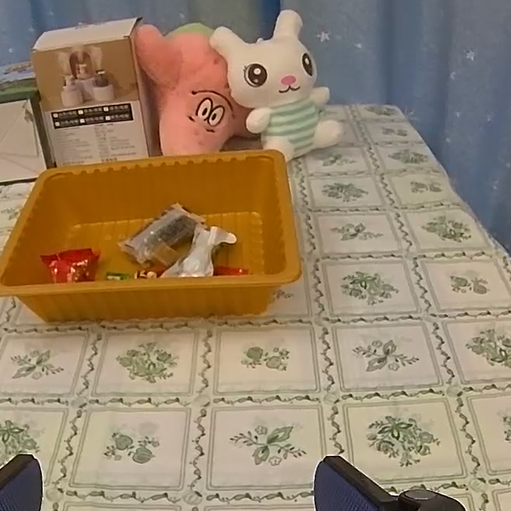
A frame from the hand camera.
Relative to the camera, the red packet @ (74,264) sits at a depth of 0.522 meters.
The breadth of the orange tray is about 0.269 meters.
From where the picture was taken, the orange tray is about 0.637 meters away.
